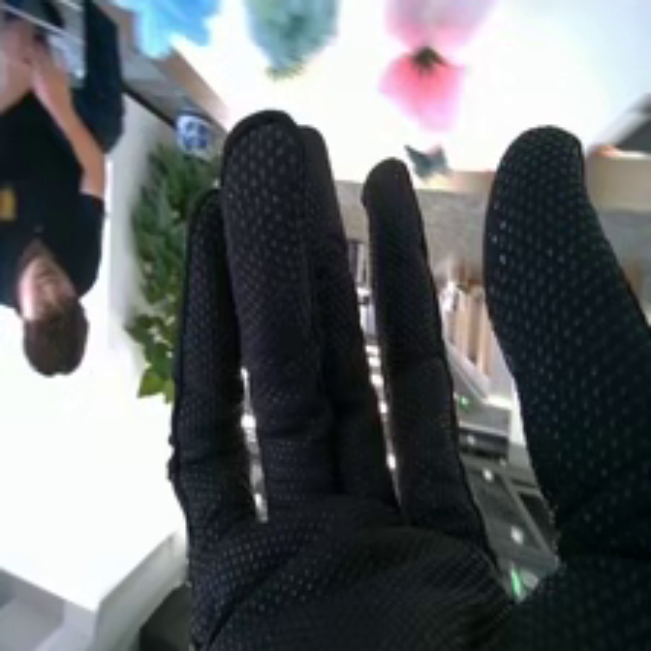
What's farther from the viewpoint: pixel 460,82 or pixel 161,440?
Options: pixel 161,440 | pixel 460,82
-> pixel 161,440
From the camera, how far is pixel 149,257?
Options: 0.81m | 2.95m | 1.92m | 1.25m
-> 2.95m
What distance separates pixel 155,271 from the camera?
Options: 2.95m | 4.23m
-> 2.95m
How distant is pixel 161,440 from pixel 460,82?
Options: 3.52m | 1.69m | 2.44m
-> 3.52m
